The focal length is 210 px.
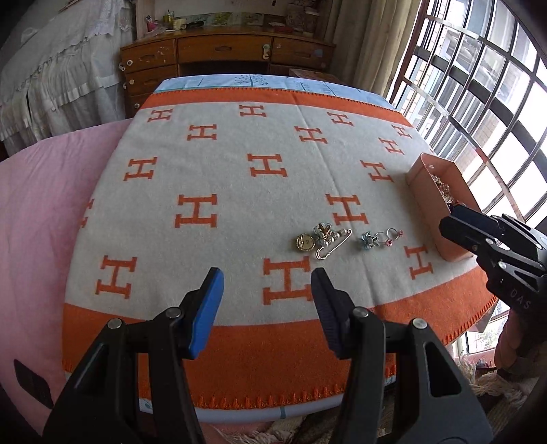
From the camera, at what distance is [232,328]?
15.7 centimetres

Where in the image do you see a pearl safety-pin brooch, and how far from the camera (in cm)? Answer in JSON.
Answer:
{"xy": [333, 244], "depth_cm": 21.2}

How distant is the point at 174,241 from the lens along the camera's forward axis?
0.638 ft

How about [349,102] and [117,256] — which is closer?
[117,256]

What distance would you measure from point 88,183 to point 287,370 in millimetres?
553

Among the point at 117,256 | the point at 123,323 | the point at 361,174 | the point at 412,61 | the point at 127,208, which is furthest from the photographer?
the point at 412,61

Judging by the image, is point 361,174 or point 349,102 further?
point 349,102

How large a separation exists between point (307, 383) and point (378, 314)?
0.316 ft

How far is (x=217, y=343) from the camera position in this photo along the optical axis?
147mm

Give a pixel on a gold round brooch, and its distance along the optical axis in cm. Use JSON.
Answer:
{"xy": [304, 243], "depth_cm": 20.7}

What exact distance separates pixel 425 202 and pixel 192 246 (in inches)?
12.50

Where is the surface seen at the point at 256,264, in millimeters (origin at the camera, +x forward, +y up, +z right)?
(193, -48, -10)

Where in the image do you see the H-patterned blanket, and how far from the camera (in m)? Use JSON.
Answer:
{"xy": [222, 178], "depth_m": 0.248}

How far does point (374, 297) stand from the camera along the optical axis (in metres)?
0.181

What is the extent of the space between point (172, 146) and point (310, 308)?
0.276 metres

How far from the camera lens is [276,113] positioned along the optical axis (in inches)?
13.79

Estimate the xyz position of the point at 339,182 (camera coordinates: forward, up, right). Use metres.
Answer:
(0.265, 0.041, 0.095)

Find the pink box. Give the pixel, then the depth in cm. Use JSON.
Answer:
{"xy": [424, 191], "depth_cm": 25.0}

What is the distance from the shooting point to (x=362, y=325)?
0.066 m

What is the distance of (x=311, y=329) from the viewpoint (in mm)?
162

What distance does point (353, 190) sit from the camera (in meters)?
0.260
